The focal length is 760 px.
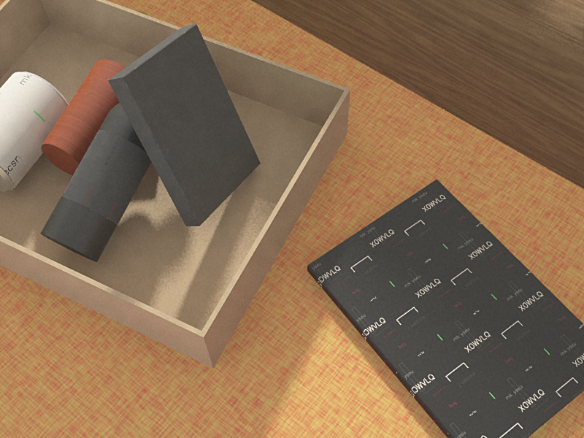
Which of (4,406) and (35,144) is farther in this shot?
(35,144)

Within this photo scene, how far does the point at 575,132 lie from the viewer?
1040 mm

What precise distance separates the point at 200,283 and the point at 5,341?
191mm

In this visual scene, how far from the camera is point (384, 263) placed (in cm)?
74.3

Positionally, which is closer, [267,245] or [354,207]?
[267,245]

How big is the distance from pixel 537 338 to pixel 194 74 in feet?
1.33

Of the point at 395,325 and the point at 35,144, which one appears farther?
the point at 35,144

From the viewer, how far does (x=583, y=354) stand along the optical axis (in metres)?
0.69

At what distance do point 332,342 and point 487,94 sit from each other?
1.784 ft

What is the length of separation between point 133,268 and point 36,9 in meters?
0.36

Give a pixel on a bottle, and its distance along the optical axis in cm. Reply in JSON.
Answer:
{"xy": [99, 188], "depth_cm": 72.0}

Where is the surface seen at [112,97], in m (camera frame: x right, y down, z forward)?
(-0.186, -0.126, 0.790)

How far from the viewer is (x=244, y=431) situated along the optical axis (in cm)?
67.4

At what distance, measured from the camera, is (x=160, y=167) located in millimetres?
710

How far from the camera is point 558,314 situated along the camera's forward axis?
0.71m

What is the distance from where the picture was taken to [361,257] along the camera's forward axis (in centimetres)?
74.8

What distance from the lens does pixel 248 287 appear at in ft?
2.33

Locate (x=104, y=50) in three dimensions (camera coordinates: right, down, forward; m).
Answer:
(-0.224, -0.200, 0.907)
